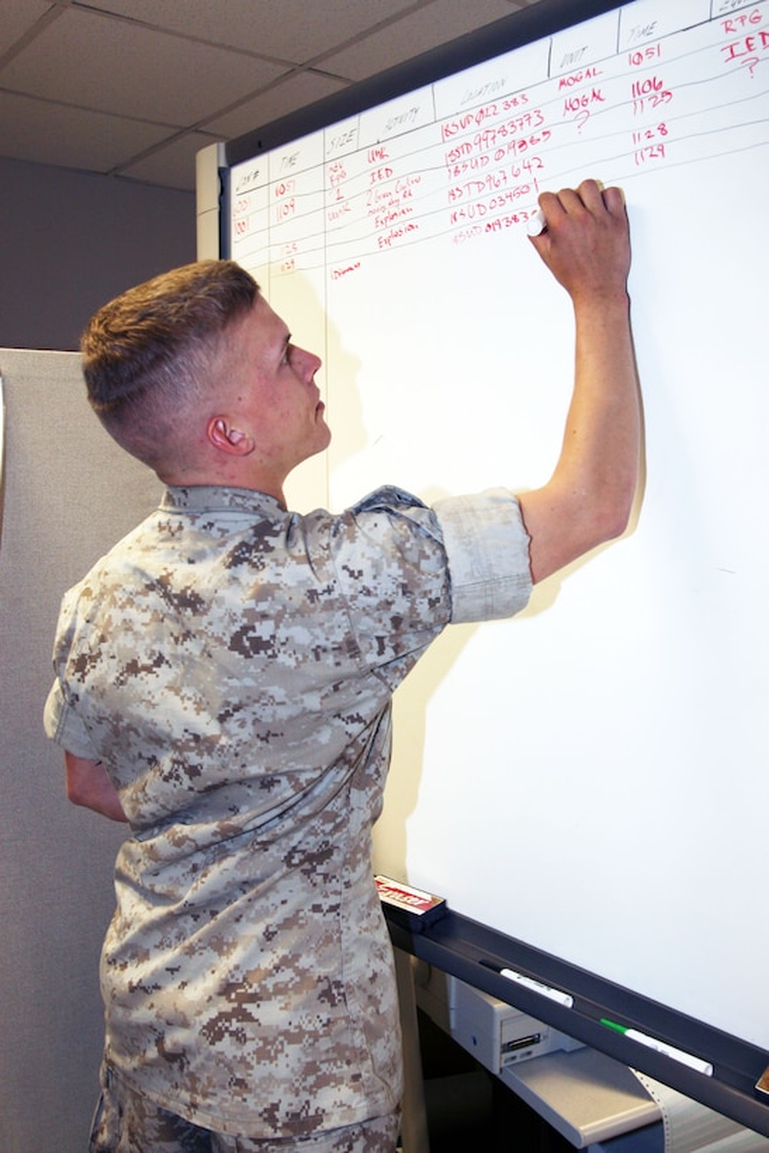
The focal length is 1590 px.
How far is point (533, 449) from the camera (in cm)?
185.8
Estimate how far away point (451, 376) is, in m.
1.947
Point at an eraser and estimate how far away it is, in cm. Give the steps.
Pixel: (409, 904)
Edges: (374, 880), (437, 918)
Apparent size = √((437 - 374)² + (918 - 880)²) = 74 px
True size ≈ 9.4 cm
Distance = focal length · true size / apparent size = 1590 · 9.4 / 74 = 202.0 cm
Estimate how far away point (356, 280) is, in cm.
206.7
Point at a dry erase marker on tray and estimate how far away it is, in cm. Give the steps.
Pixel: (661, 1048)
Edges: (601, 1020), (712, 1070)
Apparent size = √((712 - 601)² + (1070 - 1020)²) = 122 px
True size ≈ 13.0 cm
Distance = focal length · true size / apparent size = 1590 · 13.0 / 122 = 169.4 cm
